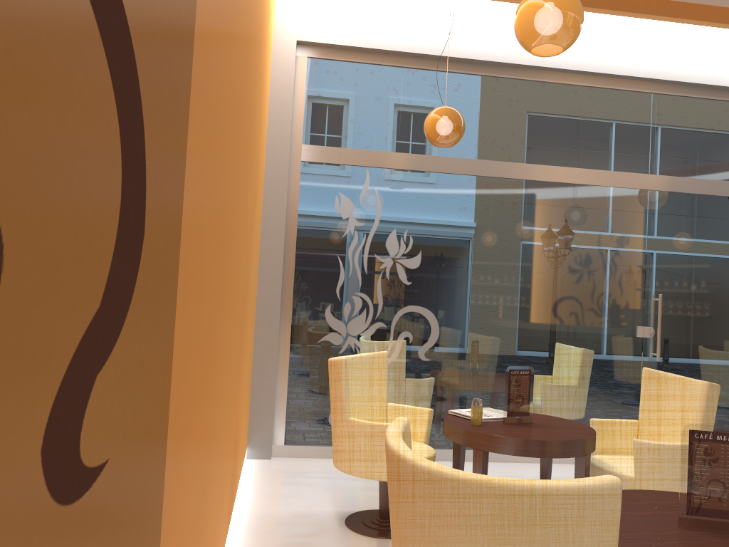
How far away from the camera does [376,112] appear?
5.48 meters

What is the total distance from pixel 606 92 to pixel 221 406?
4.85 meters

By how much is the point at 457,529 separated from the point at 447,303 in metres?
4.13

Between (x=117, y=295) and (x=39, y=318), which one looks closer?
(x=39, y=318)

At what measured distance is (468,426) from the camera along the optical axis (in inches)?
139

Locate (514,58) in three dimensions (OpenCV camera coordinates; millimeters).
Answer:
(1321, -1892, 5564)

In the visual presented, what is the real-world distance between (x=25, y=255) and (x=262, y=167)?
442 cm

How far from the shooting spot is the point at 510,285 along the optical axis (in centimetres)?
559

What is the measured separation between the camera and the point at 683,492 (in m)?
2.06

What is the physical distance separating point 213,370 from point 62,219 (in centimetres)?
151

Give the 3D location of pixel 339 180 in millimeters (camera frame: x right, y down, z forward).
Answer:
(-211, -797, 5415)

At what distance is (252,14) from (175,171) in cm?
192

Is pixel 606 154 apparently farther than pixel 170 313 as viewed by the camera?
Yes

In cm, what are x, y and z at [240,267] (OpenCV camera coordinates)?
(-60, -3, 305)

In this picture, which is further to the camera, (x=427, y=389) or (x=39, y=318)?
(x=427, y=389)

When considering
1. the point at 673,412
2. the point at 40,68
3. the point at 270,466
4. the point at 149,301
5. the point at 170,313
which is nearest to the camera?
the point at 40,68

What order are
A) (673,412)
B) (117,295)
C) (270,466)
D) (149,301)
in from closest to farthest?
(117,295)
(149,301)
(673,412)
(270,466)

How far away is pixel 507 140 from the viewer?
5625 millimetres

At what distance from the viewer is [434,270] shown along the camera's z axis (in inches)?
217

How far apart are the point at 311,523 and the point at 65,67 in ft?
12.0

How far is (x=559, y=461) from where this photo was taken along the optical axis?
5.58 meters

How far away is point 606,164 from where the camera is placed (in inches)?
226

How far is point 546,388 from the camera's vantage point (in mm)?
5598
